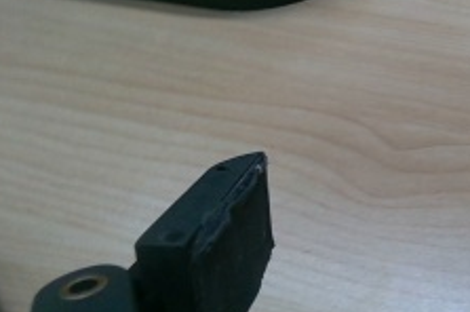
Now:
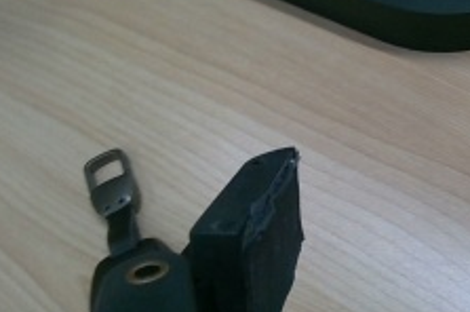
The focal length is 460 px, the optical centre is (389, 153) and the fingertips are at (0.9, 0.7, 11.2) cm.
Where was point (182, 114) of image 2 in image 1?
out of view
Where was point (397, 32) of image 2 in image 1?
out of view
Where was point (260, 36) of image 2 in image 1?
[80, 30]
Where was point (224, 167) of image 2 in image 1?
[39, 163]
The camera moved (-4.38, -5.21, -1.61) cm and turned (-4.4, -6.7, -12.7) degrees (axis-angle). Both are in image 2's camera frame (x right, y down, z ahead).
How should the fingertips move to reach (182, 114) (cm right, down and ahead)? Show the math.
Match in image 1: out of view, so can't triangulate
Estimated depth ~ 25.9 cm
Right of the camera = (x - centre x) * depth / focal length = (182 - 389) * 25.9 / 460 = -11.7 cm
Down from the camera = (y - centre y) * depth / focal length = (114 - 153) * 25.9 / 460 = -2.2 cm
Offset = (right, down, depth) - fingertips = (-11.7, -2.2, 25.9) - (0.9, 0.7, 11.2) = (-12.6, -2.9, 14.7) cm
Is that point where the fingertips would close? no
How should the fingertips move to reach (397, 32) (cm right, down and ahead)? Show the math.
Match in image 1: out of view, so can't triangulate
Estimated depth ~ 27.0 cm
Right of the camera = (x - centre x) * depth / focal length = (397 - 389) * 27.0 / 460 = 0.5 cm
Down from the camera = (y - centre y) * depth / focal length = (32 - 153) * 27.0 / 460 = -7.1 cm
Offset = (right, down, depth) - fingertips = (0.5, -7.1, 27.0) - (0.9, 0.7, 11.2) = (-0.4, -7.8, 15.8) cm
Is that point where the fingertips would close? no
